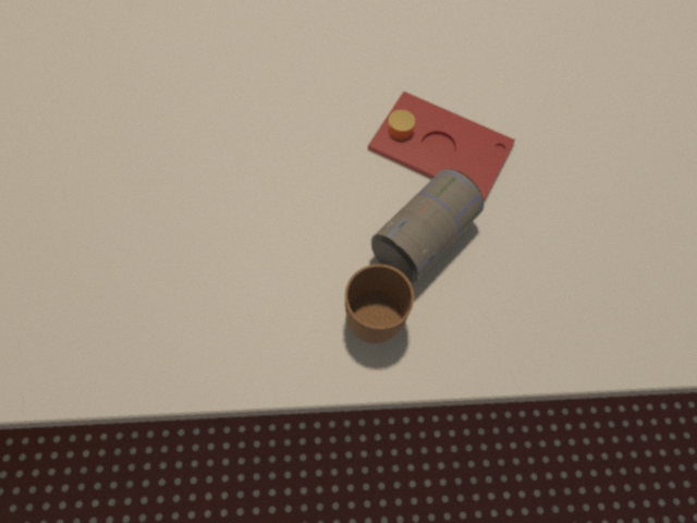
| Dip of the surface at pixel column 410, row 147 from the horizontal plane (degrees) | 0° |
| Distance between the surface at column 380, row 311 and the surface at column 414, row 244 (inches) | 3.3 in |
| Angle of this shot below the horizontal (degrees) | 65° |
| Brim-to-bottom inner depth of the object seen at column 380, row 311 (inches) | 2.2 in |
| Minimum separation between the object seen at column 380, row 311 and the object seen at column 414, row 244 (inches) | 0.6 in |
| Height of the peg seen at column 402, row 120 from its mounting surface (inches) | 0.7 in |
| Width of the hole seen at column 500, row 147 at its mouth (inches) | 0.5 in |
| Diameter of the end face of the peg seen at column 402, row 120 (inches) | 1.3 in |
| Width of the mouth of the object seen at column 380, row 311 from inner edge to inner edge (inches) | 2.5 in |
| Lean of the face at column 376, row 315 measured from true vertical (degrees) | 90° |
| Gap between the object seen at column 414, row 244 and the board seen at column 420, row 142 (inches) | 0.6 in |
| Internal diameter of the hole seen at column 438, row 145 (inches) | 1.7 in |
